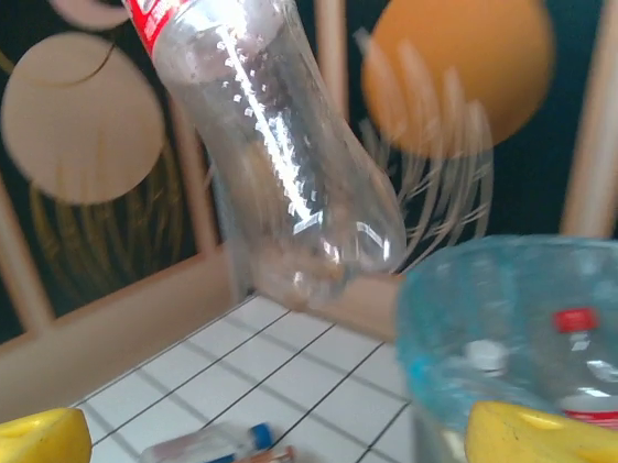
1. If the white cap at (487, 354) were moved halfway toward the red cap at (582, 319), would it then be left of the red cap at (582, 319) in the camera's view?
yes
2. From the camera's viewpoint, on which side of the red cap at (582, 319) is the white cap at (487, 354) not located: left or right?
right
